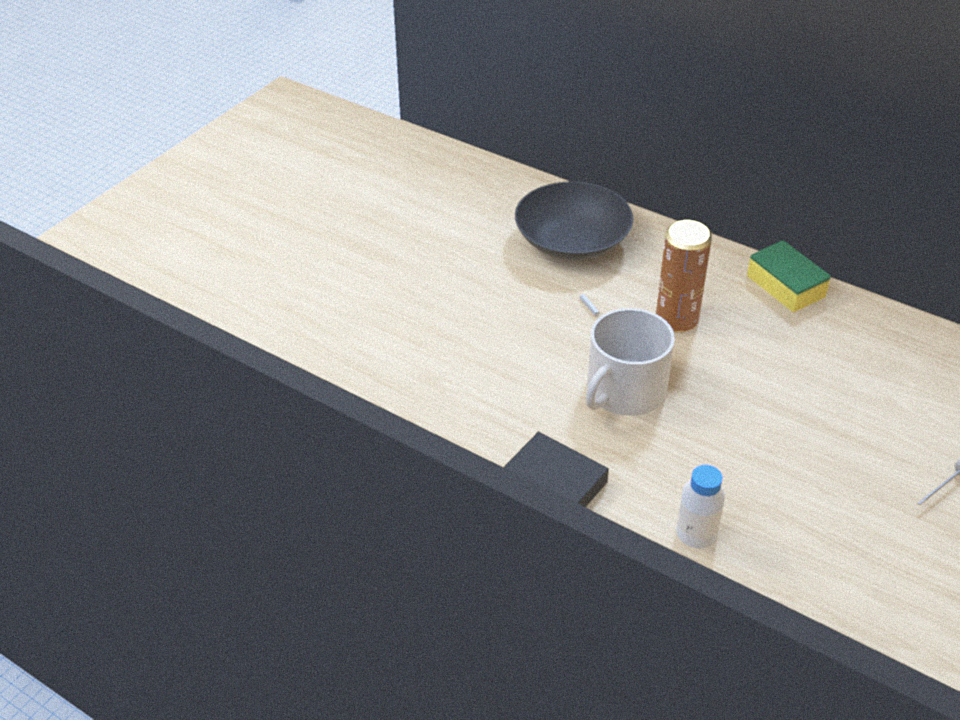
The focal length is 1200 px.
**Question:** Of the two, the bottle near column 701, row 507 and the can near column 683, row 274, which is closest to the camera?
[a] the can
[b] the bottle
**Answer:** [b]

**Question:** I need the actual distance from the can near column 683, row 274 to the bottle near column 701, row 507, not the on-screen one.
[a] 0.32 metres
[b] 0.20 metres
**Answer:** [a]

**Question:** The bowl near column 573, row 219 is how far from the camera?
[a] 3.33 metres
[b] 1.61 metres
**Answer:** [b]

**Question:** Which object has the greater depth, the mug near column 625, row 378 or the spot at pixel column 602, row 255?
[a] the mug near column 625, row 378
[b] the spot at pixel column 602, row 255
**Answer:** [b]

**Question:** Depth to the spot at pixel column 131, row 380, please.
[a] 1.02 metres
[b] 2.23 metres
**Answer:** [a]

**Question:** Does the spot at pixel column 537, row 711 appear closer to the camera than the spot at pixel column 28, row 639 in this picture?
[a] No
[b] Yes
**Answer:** [b]

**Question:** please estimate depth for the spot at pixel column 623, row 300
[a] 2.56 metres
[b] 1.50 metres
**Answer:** [b]

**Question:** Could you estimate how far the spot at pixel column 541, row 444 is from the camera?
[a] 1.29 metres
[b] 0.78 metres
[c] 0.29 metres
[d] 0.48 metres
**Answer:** [a]

